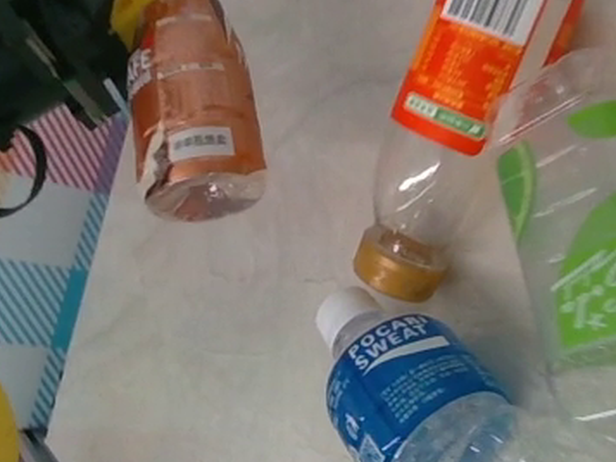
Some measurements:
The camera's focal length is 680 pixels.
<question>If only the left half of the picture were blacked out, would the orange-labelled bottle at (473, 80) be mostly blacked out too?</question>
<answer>no</answer>
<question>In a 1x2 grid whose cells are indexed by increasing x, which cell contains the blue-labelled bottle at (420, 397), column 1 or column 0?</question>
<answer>column 1</answer>
